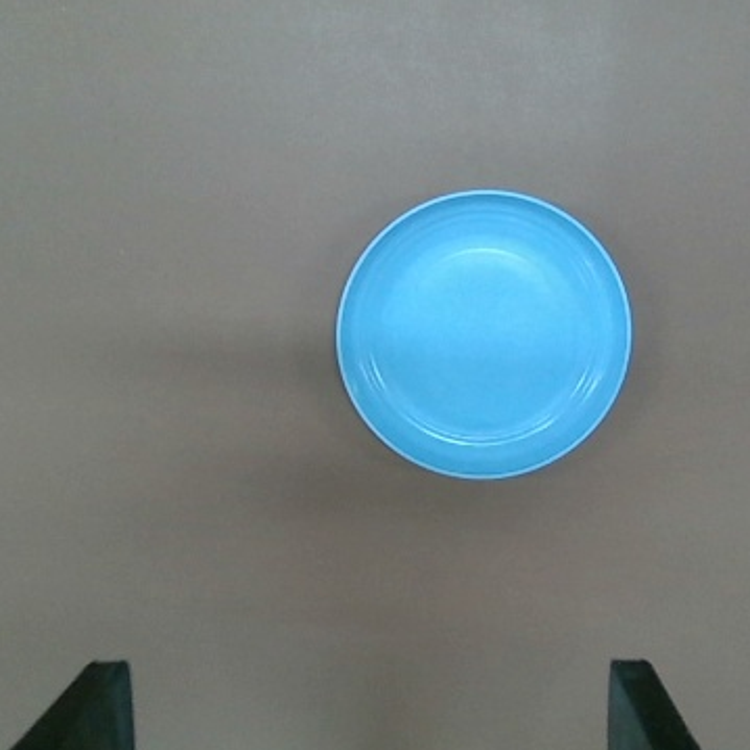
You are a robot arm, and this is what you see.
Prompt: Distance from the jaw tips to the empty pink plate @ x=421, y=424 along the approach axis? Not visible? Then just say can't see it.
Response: can't see it

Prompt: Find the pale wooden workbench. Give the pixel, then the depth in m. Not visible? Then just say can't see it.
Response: can't see it

